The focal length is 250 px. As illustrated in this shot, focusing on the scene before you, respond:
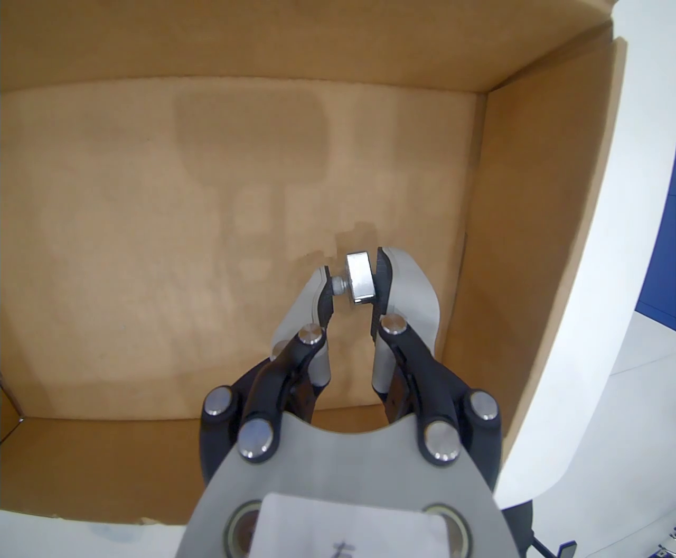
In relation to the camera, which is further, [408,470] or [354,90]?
[354,90]

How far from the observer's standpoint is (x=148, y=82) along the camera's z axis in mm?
103

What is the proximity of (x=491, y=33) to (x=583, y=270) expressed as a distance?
0.574ft

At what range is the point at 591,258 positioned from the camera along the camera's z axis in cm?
17.8

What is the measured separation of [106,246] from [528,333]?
0.210 m

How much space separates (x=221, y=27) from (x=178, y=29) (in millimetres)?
15

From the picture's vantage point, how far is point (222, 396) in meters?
0.071

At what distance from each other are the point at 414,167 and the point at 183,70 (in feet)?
0.384

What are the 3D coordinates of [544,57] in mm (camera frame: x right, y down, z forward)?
(76, -83, 94)

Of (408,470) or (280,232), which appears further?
(280,232)

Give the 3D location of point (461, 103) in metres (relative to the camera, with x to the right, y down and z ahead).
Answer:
(0.057, -0.084, 0.127)

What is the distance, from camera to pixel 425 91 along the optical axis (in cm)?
12.3

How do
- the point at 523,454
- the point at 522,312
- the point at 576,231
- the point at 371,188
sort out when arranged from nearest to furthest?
the point at 576,231 → the point at 522,312 → the point at 371,188 → the point at 523,454

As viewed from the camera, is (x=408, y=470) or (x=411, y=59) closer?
(x=408, y=470)

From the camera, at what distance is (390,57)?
101 millimetres

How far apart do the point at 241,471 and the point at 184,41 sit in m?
0.139

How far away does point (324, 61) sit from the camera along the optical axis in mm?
103

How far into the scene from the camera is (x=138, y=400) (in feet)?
0.502

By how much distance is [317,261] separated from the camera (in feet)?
0.470

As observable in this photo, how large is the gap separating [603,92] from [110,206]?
0.208m

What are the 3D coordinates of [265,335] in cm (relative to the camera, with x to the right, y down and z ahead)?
(-5.1, 4.1, 15.4)

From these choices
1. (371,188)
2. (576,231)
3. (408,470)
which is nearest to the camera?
(408,470)

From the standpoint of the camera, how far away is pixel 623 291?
195 millimetres
